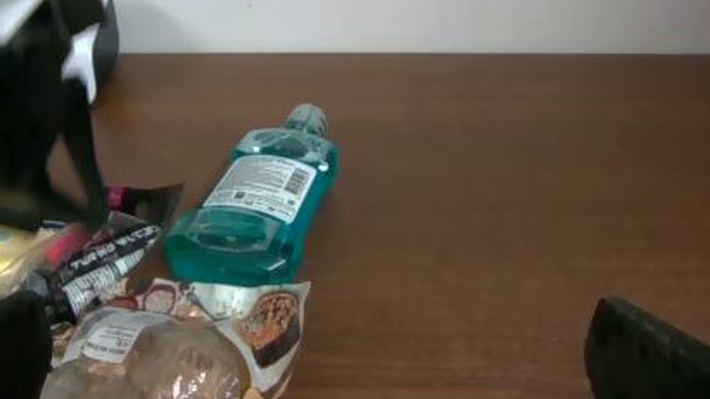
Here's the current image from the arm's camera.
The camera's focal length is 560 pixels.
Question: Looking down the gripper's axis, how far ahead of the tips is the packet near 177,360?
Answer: It's 4 in.

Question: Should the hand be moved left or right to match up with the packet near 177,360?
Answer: The packet near 177,360? left.

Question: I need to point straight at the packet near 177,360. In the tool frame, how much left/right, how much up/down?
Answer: Go 2 in to the left and 5 in down.

